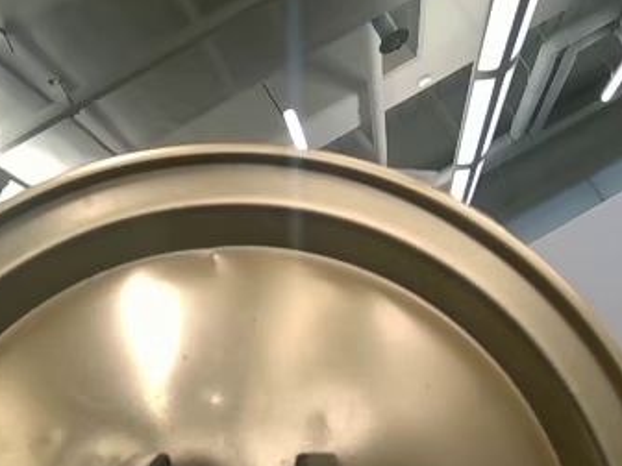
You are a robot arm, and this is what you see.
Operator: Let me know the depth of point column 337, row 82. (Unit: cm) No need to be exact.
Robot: 256 cm
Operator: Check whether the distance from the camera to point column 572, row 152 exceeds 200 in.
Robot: no
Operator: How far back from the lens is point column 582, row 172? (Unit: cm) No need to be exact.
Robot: 367 cm
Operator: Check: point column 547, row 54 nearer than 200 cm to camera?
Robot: no
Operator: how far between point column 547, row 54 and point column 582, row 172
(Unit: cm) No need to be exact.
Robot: 95 cm
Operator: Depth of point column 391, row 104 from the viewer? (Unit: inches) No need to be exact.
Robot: 117 in
